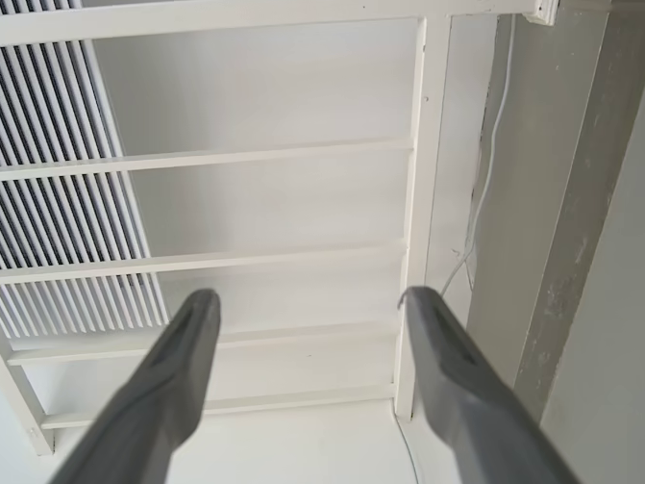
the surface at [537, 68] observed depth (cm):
73.6
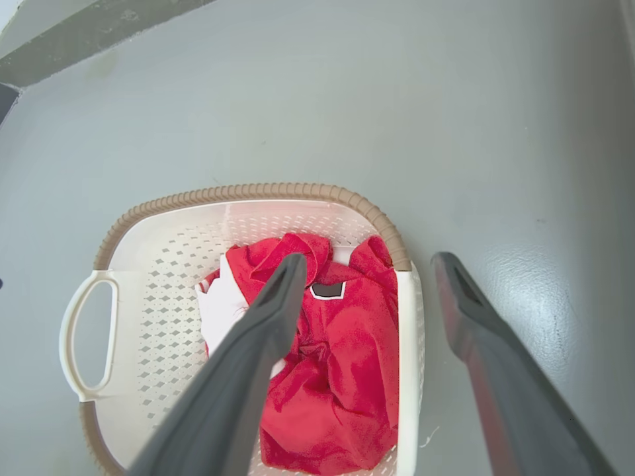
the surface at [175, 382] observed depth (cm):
33.4
